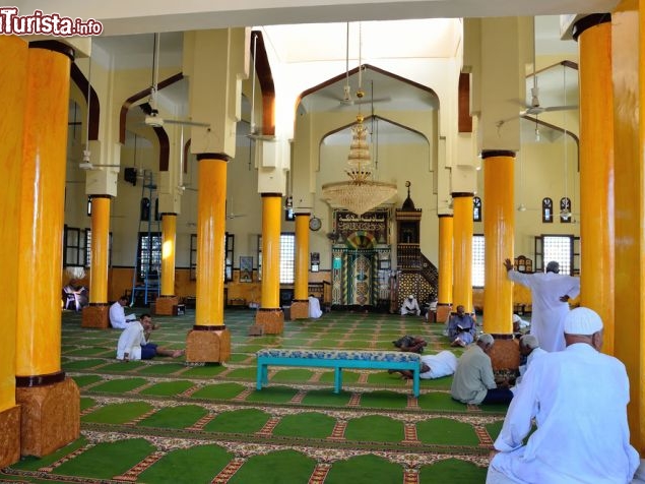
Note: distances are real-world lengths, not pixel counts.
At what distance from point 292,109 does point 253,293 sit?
6.99m

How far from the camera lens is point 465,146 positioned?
9598mm

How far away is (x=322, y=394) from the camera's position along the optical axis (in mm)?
5157

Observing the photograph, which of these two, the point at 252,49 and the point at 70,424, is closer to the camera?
the point at 70,424

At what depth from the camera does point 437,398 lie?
5.05 m

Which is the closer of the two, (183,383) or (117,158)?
(183,383)

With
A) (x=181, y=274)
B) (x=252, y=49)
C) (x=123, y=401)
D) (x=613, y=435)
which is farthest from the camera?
(x=181, y=274)

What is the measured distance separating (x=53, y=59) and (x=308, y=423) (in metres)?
2.88

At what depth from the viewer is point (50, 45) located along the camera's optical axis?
3.43 metres

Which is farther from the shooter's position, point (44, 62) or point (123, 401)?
point (123, 401)

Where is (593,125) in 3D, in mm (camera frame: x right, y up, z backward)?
(1464, 628, -3169)

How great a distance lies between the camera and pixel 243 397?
4.98 meters

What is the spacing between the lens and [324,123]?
13251 millimetres

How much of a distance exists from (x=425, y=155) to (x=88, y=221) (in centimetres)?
947

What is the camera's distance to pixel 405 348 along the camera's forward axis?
7.34m

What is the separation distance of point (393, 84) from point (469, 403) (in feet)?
27.9

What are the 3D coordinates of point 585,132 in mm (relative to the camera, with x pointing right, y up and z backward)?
(1435, 596, -3202)

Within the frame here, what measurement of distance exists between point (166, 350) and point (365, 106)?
813 centimetres

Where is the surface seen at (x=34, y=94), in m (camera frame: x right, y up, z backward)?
(-1.69, 0.86, -3.39)

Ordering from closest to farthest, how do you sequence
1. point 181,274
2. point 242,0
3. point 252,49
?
point 242,0 < point 252,49 < point 181,274

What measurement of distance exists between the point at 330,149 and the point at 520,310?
21.8ft

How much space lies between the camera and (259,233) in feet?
54.1

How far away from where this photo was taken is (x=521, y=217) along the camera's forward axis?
1557 cm
